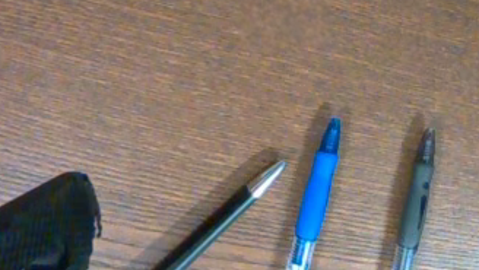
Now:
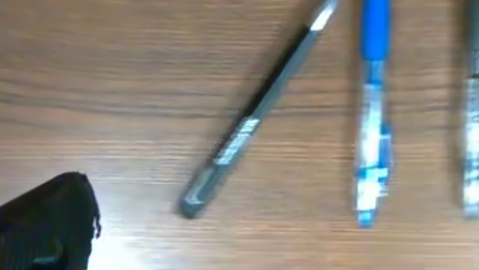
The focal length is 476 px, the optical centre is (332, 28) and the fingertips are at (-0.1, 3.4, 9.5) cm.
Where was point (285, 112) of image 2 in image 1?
out of view
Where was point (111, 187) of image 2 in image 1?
out of view
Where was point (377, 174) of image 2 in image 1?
out of view
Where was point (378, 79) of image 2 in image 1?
[305, 259]
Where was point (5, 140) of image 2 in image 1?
out of view
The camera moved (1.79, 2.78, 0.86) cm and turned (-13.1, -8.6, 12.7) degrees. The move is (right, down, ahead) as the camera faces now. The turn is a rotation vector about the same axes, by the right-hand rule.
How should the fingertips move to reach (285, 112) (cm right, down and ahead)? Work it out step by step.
Match in image 1: out of view, so can't triangulate
Depth: about 23.8 cm
Right of the camera = (x - centre x) * depth / focal length = (285 - 332) * 23.8 / 476 = -2.4 cm
Down from the camera = (y - centre y) * depth / focal length = (112 - 28) * 23.8 / 476 = 4.2 cm
Offset = (right, down, depth) - fingertips = (-2.4, 4.2, 23.8) - (-0.1, 3.4, 9.5) = (-2.3, 0.8, 14.3) cm
Between the fingers? no
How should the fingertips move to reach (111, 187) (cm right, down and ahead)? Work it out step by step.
Match in image 1: out of view, so can't triangulate
Depth: about 24.5 cm
Right of the camera = (x - centre x) * depth / focal length = (111 - 332) * 24.5 / 476 = -11.4 cm
Down from the camera = (y - centre y) * depth / focal length = (187 - 28) * 24.5 / 476 = 8.2 cm
Offset = (right, down, depth) - fingertips = (-11.4, 8.2, 24.5) - (-0.1, 3.4, 9.5) = (-11.3, 4.8, 15.0) cm
Between the fingers? no
